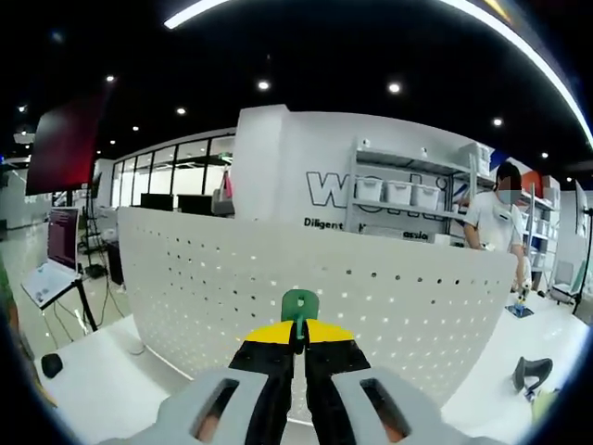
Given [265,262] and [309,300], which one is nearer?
[309,300]

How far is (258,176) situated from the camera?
2.496 m

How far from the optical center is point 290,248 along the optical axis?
202 mm

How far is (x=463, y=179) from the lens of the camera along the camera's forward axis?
79.07 inches

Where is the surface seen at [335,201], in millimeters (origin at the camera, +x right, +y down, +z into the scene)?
(484, -371, 2566)

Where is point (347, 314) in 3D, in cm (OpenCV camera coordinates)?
(5.2, 9.3, 19.4)

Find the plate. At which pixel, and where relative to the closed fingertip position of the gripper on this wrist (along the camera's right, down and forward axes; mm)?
(371,297), offset (63, 15, 59)

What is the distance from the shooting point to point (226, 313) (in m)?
0.234

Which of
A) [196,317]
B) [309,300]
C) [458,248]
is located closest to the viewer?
[309,300]

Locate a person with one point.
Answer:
(496, 222)

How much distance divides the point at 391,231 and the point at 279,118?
6.967ft

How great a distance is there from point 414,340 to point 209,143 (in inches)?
168.90

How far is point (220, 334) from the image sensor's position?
24.4cm

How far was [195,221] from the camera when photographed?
231mm

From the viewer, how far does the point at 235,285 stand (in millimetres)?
224

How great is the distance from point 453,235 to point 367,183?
5.164 ft

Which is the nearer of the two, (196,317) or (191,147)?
(196,317)

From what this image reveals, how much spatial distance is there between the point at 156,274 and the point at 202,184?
150.80 inches

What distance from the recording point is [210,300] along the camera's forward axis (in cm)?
23.9
